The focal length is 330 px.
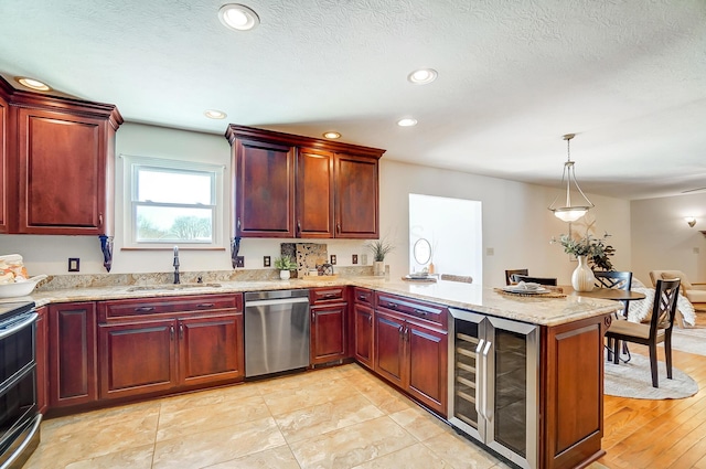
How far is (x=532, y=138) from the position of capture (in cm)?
360

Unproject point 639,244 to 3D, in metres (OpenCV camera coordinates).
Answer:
(6.79, 0.24, 7.93)

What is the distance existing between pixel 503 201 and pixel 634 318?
257 cm

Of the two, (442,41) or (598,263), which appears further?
(598,263)

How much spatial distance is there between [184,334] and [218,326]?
27 centimetres

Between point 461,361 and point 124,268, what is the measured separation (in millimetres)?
3080

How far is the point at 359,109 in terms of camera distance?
2.91 metres

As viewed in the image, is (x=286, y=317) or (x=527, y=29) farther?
(x=286, y=317)

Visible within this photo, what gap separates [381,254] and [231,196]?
1970 mm

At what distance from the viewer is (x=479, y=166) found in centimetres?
486

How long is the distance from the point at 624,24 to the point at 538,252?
16.9ft

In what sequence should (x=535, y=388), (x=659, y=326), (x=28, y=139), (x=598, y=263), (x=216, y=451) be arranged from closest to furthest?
(x=535, y=388)
(x=216, y=451)
(x=28, y=139)
(x=659, y=326)
(x=598, y=263)

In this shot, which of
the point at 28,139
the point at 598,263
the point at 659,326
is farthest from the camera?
the point at 598,263

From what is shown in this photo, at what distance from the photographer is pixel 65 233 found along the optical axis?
2703mm

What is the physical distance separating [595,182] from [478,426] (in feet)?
18.5

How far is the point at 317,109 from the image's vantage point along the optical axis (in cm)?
292

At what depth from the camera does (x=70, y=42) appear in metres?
1.94

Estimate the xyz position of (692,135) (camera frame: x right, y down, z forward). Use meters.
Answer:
(3.48, -1.02, 3.43)

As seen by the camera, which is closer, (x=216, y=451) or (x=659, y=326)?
(x=216, y=451)

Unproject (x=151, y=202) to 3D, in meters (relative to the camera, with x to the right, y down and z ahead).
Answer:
(-1.98, -0.31, 3.29)

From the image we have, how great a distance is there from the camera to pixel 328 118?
3.12 meters

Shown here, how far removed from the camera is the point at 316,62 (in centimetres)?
216

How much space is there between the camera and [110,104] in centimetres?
277
